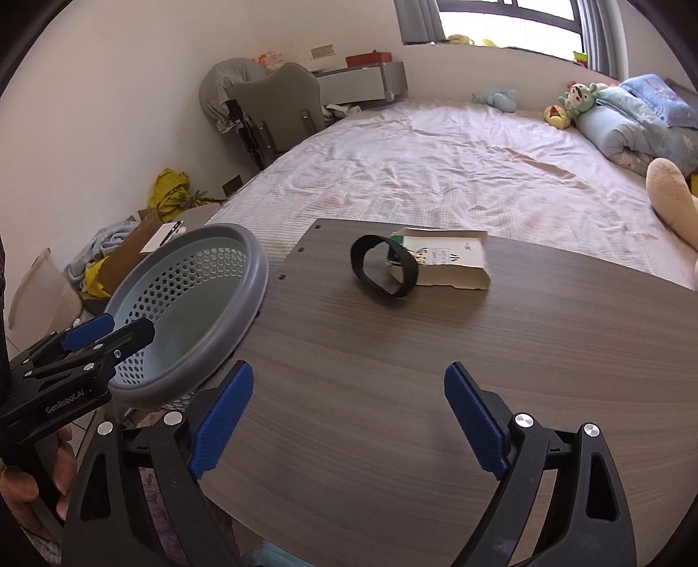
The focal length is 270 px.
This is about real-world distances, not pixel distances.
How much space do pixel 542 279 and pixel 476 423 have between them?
18.6 centimetres

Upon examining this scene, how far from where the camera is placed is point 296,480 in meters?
0.138

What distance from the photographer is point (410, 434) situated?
147 millimetres

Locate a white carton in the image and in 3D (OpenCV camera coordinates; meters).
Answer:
(449, 261), at (0.079, -0.024, 0.201)

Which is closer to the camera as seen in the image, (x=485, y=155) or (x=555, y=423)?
(x=555, y=423)

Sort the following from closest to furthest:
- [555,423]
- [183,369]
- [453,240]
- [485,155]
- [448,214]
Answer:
[555,423] → [183,369] → [453,240] → [448,214] → [485,155]

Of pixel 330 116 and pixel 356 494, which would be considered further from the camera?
pixel 330 116

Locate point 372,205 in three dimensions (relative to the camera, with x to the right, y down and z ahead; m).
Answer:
(0.046, -0.171, 0.509)

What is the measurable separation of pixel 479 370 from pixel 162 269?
1.424ft

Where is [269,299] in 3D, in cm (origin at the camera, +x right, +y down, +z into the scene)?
(-7.7, 0.7, 25.1)

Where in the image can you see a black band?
(384, 265)

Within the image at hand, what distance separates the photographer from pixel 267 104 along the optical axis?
1052mm

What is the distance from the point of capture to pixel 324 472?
140mm

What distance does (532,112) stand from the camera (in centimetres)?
96.0

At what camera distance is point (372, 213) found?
1.599 feet

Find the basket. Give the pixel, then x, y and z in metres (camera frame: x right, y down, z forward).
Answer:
[244,278], at (-0.099, -0.013, 0.240)

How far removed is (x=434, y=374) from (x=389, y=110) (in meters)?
1.377

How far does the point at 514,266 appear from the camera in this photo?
21.5cm

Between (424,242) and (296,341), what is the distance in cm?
13.5

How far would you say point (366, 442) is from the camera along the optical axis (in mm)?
149
